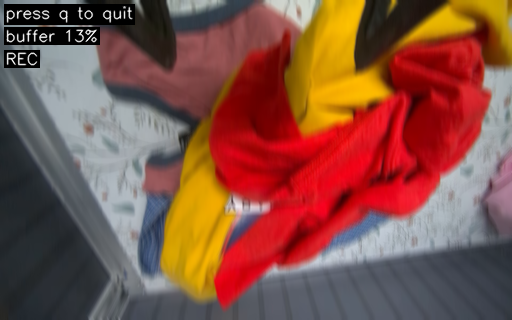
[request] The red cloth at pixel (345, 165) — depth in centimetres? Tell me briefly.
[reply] About 16.6cm from the camera.
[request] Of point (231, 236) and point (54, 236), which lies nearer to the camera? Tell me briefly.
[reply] Should be point (231, 236).
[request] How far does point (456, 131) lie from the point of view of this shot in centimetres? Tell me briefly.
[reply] It's 14.3cm away.
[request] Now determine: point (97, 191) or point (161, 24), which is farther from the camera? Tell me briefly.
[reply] Point (97, 191) sits farther back.
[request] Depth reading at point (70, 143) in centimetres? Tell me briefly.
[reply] It's 22.4cm away.
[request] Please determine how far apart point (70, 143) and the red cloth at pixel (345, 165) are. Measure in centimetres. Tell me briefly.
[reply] I'd say 32.5cm.
